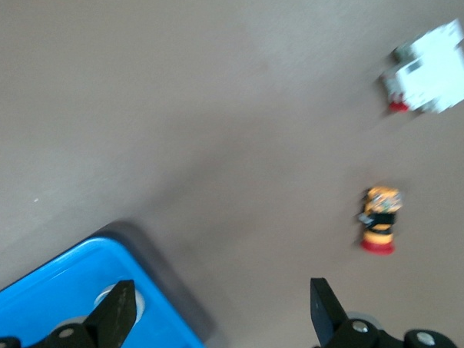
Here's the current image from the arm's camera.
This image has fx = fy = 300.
distance left right from fingers to the white block at (432, 71)?
Answer:
right 20.2 centimetres
From the jaws, how far left or right is the tray at (48, 303)?
Answer:
left 25.8 centimetres
How far does the hand need to go straight ahead to be even with the tray at (48, 303)?
Answer:
23.5 centimetres
